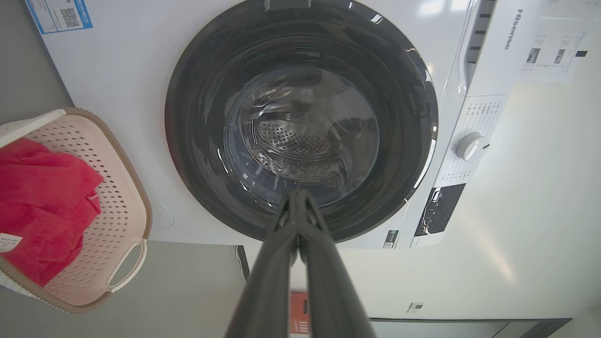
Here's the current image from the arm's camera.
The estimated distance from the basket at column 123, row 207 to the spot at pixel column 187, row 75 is 33.2 centimetres.
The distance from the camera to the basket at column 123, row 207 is 48.6 centimetres.
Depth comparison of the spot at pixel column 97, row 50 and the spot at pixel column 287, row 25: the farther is the spot at pixel column 97, row 50.
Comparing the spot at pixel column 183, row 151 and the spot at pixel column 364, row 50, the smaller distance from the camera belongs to the spot at pixel column 364, row 50.
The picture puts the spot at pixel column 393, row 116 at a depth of 39.6 centimetres.
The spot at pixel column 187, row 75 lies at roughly 37.2 centimetres from the camera.
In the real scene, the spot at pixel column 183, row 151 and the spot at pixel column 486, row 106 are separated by 57.0 centimetres, point to point.
